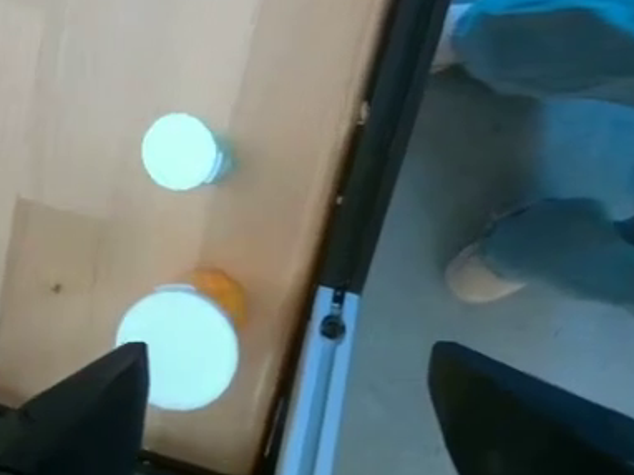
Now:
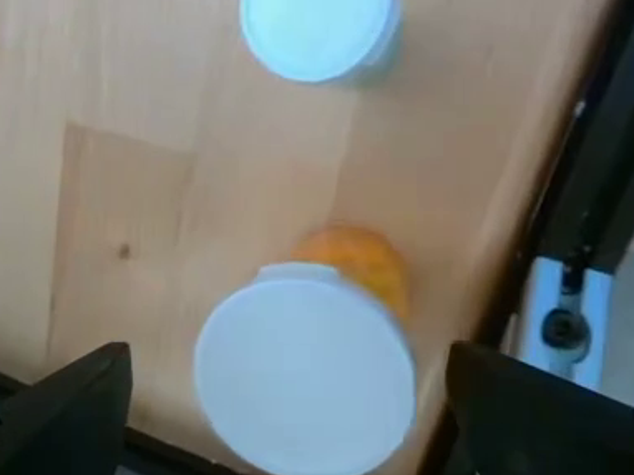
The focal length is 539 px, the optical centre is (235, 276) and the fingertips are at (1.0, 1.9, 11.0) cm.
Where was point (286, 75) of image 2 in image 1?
[166, 186]
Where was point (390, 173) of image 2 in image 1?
[233, 236]
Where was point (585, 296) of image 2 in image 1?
[344, 308]
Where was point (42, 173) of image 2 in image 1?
out of view
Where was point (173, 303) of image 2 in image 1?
[90, 325]
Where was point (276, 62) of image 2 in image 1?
[161, 178]
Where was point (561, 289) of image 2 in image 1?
[332, 304]
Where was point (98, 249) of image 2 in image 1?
[37, 287]
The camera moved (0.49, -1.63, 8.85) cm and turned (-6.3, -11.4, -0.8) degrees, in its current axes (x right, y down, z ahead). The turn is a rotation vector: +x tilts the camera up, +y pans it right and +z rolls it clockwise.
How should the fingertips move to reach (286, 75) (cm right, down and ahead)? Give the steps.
In image 1: (166, 186)
Lens distortion: small
Without the rotation = (166, 186) rotated by (6.3, 11.4, 0.8) degrees = (275, 124)
Parallax in y = 124 - 75 = 49 px
Pixels from centre = 124 - 276 = -152 px
Depth = (focal length · move down - pixels from centre · move ahead) / parallax = (539 · (-1.63) - (-152) · 8.85) / 49 = (-878.57 - (-1345.2)) / 49 = 466.63 / 49 = 9.5 cm
Right of the camera = (x - centre x) · depth / focal length = (286 - 235) · 9.5 / 539 = 0.9 cm
Down from the camera = (y - centre y) · depth / focal length = (75 - 276) · 9.5 / 539 = -3.5 cm
From the fingertips = (right, down, depth) - fingertips = (0.9, -3.5, 9.5) - (1.0, 1.9, 11.0) = (-0.1, -5.4, -1.5) cm
Between the fingers? no
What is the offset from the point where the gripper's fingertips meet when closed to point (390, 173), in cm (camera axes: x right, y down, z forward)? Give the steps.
In image 1: (233, 236)
Lens distortion: small
Without the rotation = (233, 236) rotated by (6.3, 11.4, 0.8) degrees = (343, 175)
Parallax in x = 343 - 390 = -47 px
Pixels from centre = 343 - 235 = 108 px
Depth = (focal length · move right - pixels from centre · move ahead) / parallax = (539 · 0.49 - 108 · 8.85) / (-47) = (264.11 - 955.8) / (-47) = -691.69 / (-47) = 14.7 cm
Right of the camera = (x - centre x) · depth / focal length = (390 - 235) · 14.7 / 539 = 4.2 cm
Down from the camera = (y - centre y) · depth / focal length = (173 - 276) · 14.7 / 539 = -2.8 cm
From the fingertips = (right, down, depth) - fingertips = (4.2, -2.8, 14.7) - (1.0, 1.9, 11.0) = (3.2, -4.7, 3.7) cm
Between the fingers? no
